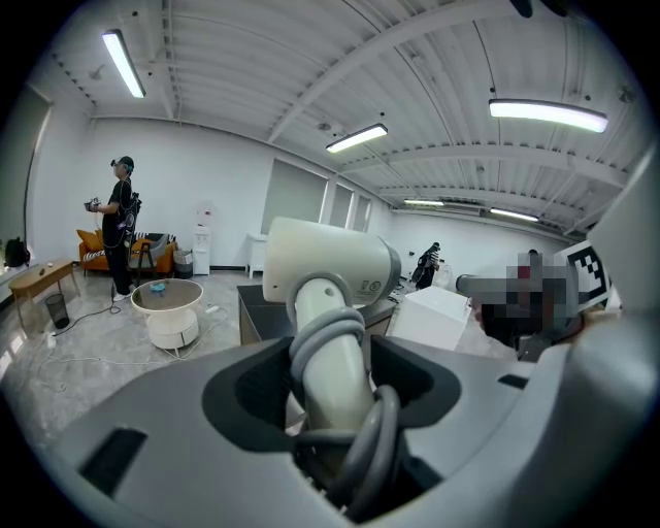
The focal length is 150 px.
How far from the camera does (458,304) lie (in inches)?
67.21

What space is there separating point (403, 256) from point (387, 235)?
102.9 centimetres

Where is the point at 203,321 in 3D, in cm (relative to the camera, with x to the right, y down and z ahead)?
(-128.0, 57.9, 125.8)

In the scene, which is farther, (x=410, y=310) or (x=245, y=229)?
(x=245, y=229)

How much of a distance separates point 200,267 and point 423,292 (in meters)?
3.518

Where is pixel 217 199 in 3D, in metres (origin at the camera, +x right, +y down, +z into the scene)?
(-2.008, -1.141, 2.274)

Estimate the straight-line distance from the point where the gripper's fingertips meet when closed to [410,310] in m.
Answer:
1.845

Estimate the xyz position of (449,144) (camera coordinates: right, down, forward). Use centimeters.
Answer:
(175.3, -177.0, 162.7)

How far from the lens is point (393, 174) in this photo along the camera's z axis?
3284 millimetres

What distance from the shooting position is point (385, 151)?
7.804ft

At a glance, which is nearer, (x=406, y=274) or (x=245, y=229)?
(x=245, y=229)

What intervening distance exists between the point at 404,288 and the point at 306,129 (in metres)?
4.206

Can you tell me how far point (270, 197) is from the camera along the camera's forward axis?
293.3 cm

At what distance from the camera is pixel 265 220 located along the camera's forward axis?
299.1 cm

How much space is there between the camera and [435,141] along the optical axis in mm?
1689

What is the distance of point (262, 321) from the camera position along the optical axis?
0.481m

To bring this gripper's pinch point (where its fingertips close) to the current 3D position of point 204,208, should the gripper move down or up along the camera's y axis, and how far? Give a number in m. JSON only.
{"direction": "up", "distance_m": 0.955}

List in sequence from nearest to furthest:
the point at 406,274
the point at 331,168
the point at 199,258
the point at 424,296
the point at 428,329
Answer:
the point at 428,329 < the point at 424,296 < the point at 199,258 < the point at 331,168 < the point at 406,274

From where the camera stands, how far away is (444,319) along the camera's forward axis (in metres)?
1.376

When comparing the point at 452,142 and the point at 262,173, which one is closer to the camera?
the point at 452,142

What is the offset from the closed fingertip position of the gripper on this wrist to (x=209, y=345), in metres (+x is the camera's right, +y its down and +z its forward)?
(-1.011, 0.630, 0.900)

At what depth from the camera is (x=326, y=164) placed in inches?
127.41

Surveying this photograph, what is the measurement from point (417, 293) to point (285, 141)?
11.605 ft

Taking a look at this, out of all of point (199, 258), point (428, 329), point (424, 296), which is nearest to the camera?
point (428, 329)

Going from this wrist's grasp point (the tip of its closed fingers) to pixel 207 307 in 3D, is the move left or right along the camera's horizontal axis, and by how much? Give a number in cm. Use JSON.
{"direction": "left", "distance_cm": 143.0}

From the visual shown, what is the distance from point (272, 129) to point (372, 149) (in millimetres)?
1841

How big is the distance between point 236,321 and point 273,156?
3.072 meters
